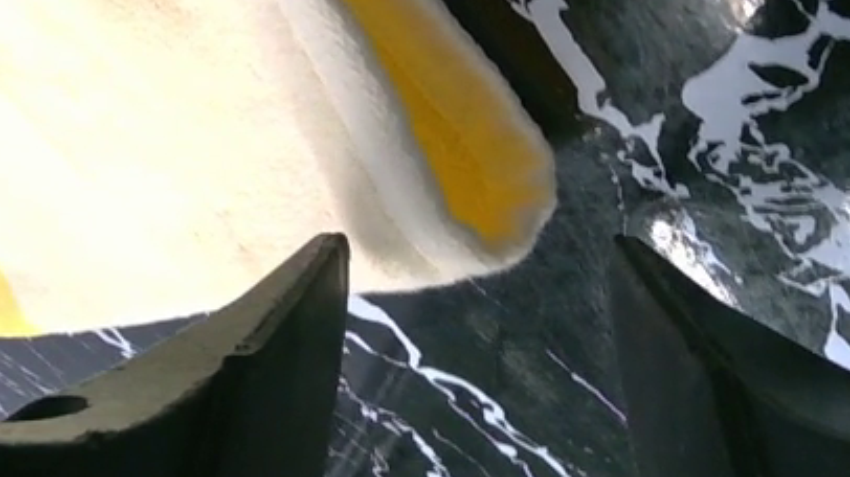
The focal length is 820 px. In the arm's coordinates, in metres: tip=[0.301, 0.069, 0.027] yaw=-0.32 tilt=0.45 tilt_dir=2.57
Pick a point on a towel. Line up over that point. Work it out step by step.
Towel: pixel (166, 51)
Where the gripper would land: (476, 251)
Gap right in the image ~ -0.074 m
Gap up in the image ~ 0.016 m
Image right, in the arm's axes = (cos(yaw), sin(yaw)) = (cos(-0.32), sin(-0.32)) = (0.949, -0.315)
Image up, in the arm's axes = (-sin(yaw), cos(yaw)) = (0.315, 0.949)
Move = gap right * image right + gap up * image up = -0.074 * (0.949, -0.315) + 0.016 * (0.315, 0.949) = (-0.065, 0.038) m
New position = tip + move = (0.301, 0.069) + (-0.065, 0.038) = (0.236, 0.107) m
Length of the move = sqrt((-0.065)**2 + 0.038**2) = 0.075 m
Lined up before moving (within 0.02 m)? 0.075 >= 0.02, so no
